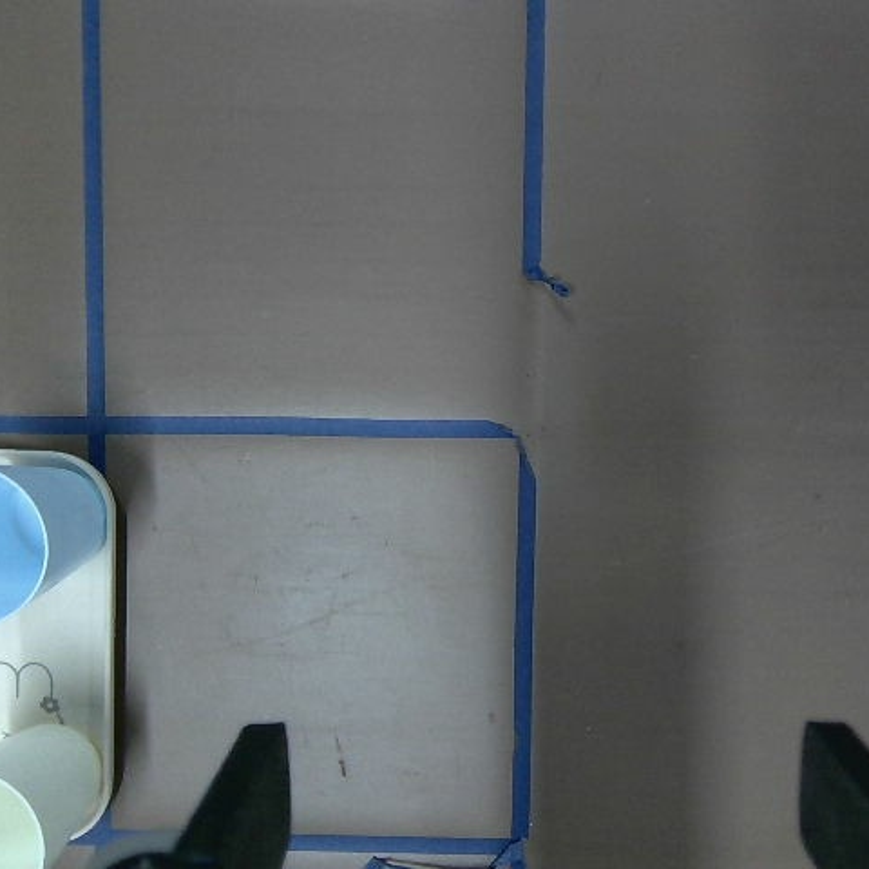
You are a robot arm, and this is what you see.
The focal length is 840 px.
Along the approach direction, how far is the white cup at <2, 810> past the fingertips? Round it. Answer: 0.28 m.
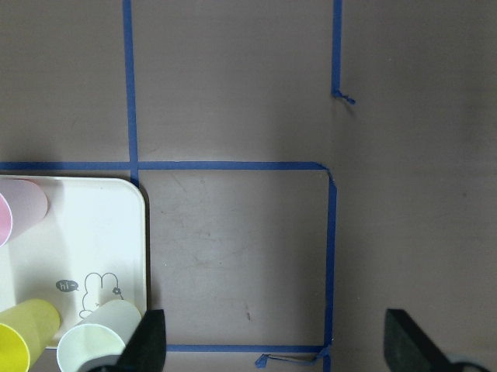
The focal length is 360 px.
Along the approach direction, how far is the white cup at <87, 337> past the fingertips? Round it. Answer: 0.25 m.
